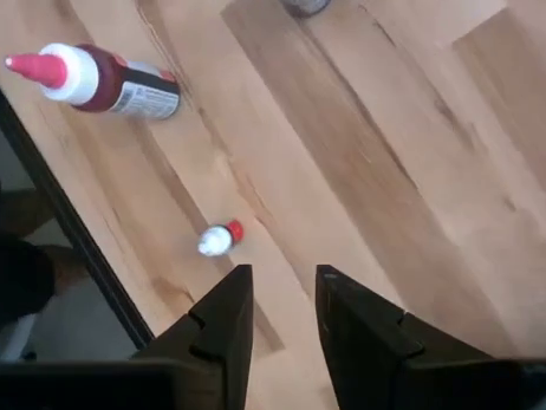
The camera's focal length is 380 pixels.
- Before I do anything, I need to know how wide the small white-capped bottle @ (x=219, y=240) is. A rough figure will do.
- Around 0.02 meters.
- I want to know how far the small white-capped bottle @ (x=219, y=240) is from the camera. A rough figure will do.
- Around 0.24 meters.
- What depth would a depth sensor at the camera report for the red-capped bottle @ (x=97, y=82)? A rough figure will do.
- Around 0.19 meters.
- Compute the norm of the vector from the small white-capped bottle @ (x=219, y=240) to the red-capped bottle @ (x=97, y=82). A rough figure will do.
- Around 0.11 meters.
